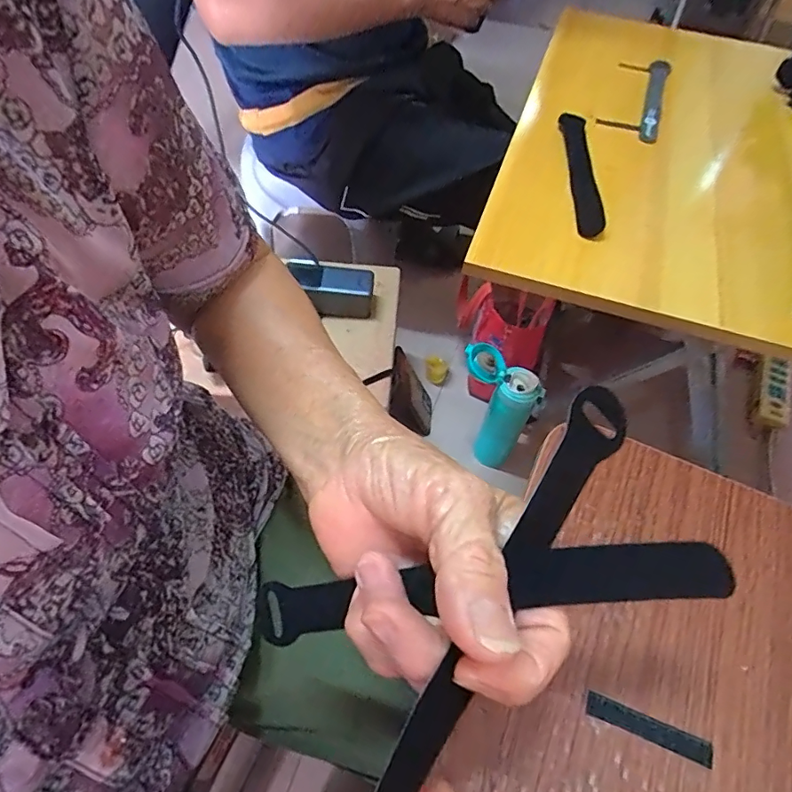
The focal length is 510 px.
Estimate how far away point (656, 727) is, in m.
0.227
